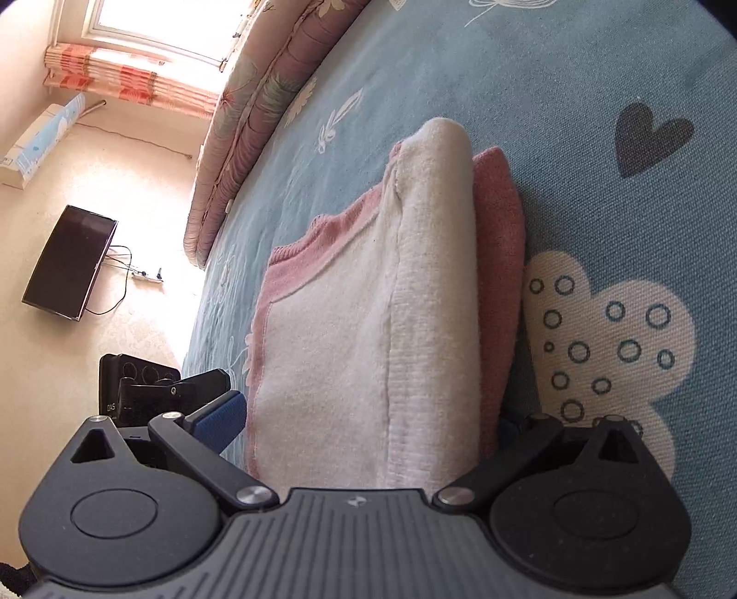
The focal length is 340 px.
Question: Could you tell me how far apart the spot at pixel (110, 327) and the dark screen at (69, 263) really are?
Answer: It comes to 0.484 meters.

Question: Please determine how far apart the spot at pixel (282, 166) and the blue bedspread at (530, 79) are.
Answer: About 0.550 meters apart.

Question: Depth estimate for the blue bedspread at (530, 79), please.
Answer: About 0.145 meters from the camera.

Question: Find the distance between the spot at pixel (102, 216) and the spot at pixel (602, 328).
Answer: Looks like 2.464 meters.

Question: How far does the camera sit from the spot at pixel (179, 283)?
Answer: The depth is 2.029 meters.

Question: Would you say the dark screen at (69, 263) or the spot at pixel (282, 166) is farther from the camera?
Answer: Looks like the dark screen at (69, 263).

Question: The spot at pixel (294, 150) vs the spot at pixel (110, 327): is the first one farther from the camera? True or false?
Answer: false

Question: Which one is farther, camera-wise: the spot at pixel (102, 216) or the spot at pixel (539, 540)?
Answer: Farther: the spot at pixel (102, 216)

